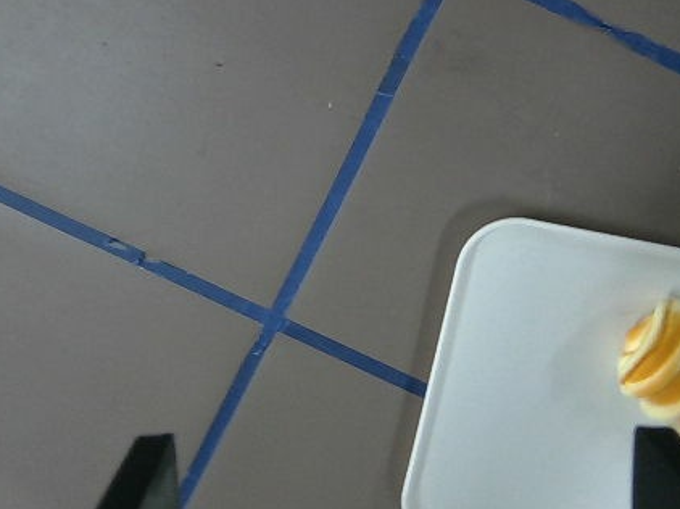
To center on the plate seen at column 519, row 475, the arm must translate right.
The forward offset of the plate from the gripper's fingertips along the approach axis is 28.7 centimeters.
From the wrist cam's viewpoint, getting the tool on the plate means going down.
